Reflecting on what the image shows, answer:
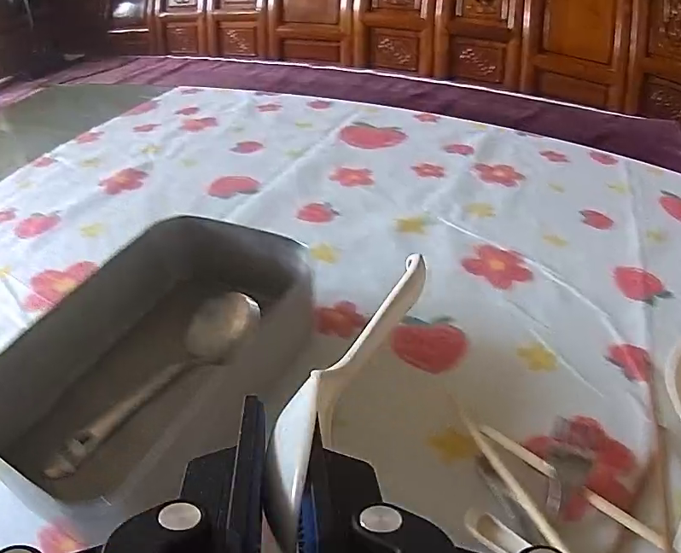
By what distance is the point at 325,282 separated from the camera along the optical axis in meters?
0.380

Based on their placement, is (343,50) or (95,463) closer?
(95,463)

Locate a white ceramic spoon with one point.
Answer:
(351,355)

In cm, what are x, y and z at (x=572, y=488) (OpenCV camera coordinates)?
(12.4, 10.8, 24.0)

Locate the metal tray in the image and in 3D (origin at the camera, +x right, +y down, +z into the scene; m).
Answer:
(1,393), at (-0.184, 0.065, 0.239)

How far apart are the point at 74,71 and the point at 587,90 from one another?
4.911ft

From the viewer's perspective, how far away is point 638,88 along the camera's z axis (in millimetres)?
1041

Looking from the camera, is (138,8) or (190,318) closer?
(190,318)

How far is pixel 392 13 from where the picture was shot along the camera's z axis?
48.51 inches

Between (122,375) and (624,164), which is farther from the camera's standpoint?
(624,164)

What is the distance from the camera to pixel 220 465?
0.095 meters

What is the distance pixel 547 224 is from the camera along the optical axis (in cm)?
45.0

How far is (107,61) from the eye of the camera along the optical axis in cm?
153.2

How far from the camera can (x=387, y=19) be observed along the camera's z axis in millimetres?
1240

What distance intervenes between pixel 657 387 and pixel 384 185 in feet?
1.014

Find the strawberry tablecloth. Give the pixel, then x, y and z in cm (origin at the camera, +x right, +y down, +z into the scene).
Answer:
(538,240), at (17.1, -3.1, 42.9)

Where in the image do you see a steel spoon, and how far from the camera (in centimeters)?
[227,325], 30.9 centimeters

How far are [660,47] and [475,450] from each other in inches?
46.15

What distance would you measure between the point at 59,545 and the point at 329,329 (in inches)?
8.23

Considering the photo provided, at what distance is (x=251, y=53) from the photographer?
1.432 m

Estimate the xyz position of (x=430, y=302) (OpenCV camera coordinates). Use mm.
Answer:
(63, 18, 362)
